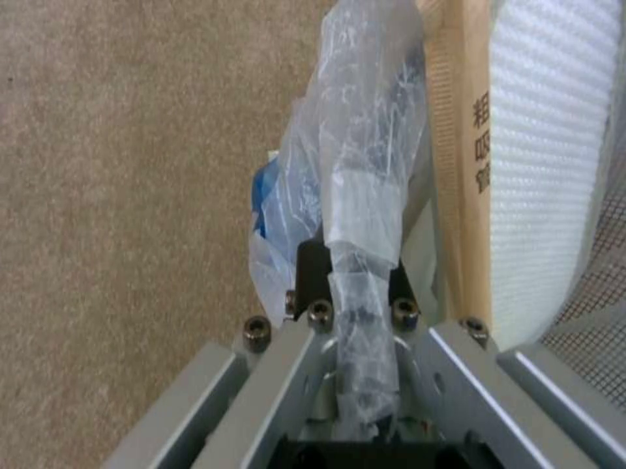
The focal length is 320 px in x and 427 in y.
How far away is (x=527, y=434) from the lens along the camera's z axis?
0.201 ft

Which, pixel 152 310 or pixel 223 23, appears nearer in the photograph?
pixel 152 310

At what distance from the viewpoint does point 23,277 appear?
0.315m

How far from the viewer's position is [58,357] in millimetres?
307

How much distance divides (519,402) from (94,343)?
1.206 feet

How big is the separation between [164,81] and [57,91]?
0.386 ft

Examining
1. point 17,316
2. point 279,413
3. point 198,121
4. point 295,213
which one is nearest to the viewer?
point 279,413

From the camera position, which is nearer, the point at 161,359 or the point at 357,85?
the point at 357,85

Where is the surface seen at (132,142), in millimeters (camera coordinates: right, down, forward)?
(-213, -84, 373)

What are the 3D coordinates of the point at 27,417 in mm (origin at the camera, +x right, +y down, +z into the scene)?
(-264, 125, 290)

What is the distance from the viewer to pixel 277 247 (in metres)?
0.162

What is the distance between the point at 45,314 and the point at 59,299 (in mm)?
15

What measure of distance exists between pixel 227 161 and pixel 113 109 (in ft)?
0.465

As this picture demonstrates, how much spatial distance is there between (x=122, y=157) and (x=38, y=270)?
0.121 meters

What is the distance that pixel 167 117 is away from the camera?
391 mm

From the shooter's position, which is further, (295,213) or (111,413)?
(111,413)

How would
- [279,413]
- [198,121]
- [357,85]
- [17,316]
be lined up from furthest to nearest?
[198,121]
[17,316]
[357,85]
[279,413]

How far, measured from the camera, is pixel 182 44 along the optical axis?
420mm

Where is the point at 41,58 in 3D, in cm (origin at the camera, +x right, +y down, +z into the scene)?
(-32.1, -15.8, 37.3)

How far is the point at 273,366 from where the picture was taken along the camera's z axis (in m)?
0.079

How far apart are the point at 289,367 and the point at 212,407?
19 millimetres

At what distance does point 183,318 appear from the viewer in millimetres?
344

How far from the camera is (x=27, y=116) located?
1.156ft
